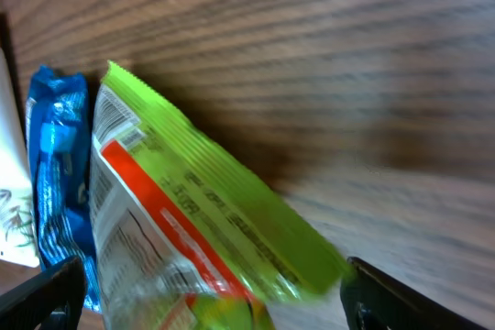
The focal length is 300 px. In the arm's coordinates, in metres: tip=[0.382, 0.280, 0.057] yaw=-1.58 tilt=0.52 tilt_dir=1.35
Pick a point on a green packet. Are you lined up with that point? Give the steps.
Green packet: pixel (201, 236)
Where the gripper would land: (211, 273)
Gap right in the image ≈ -0.005 m
Gap up in the image ≈ 0.010 m
Image right, in the arm's axes = (cos(yaw), sin(yaw)) = (cos(-1.58), sin(-1.58)) = (-0.009, -1.000)
Image up, in the arm's axes = (-sin(yaw), cos(yaw)) = (1.000, -0.009)
Move = gap right · image right + gap up · image up = -0.005 · (-0.009, -1.000) + 0.010 · (1.000, -0.009) = (0.010, 0.005) m
Target = tip + move = (0.382, 0.280) + (0.010, 0.005) = (0.392, 0.285) m
Length of the move = √(0.010² + 0.005²) = 0.011 m
Lined up (within 0.02 m)? 0.011 < 0.02, so yes
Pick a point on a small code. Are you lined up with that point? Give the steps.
Small code: pixel (114, 114)
Where the gripper would land: (211, 273)
Gap right in the image ≈ -0.069 m
Gap up in the image ≈ 0.041 m
Image right, in the arm's axes = (cos(yaw), sin(yaw)) = (cos(-1.58), sin(-1.58)) = (-0.009, -1.000)
Image up, in the arm's axes = (-sin(yaw), cos(yaw)) = (1.000, -0.009)
Move = gap right · image right + gap up · image up = -0.069 · (-0.009, -1.000) + 0.041 · (1.000, -0.009) = (0.042, 0.069) m
Target = tip + move = (0.382, 0.280) + (0.042, 0.069) = (0.424, 0.349) m
Length of the move = √(0.042² + 0.069²) = 0.081 m
Lined up (within 0.02 m)? 0.081 ≥ 0.02, so no
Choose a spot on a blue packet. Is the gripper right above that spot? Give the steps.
Blue packet: pixel (56, 108)
Where the gripper would land: (211, 273)
Gap right in the image ≈ -0.130 m
Gap up in the image ≈ 0.038 m
Image right, in the arm's axes = (cos(yaw), sin(yaw)) = (cos(-1.58), sin(-1.58)) = (-0.009, -1.000)
Image up, in the arm's axes = (-sin(yaw), cos(yaw)) = (1.000, -0.009)
Move = gap right · image right + gap up · image up = -0.130 · (-0.009, -1.000) + 0.038 · (1.000, -0.009) = (0.039, 0.130) m
Target = tip + move = (0.382, 0.280) + (0.039, 0.130) = (0.421, 0.410) m
Length of the move = √(0.039² + 0.130²) = 0.136 m
Lined up (within 0.02 m)? 0.136 ≥ 0.02, so no
